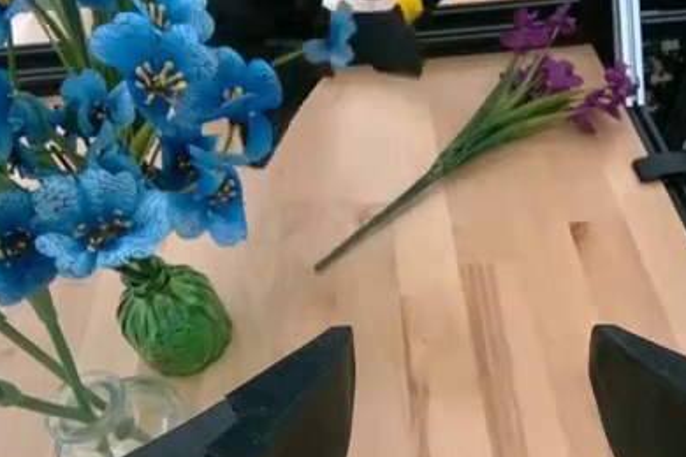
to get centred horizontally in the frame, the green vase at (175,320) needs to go right.
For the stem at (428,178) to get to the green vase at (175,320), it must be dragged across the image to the left.
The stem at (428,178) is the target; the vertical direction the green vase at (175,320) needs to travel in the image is up.
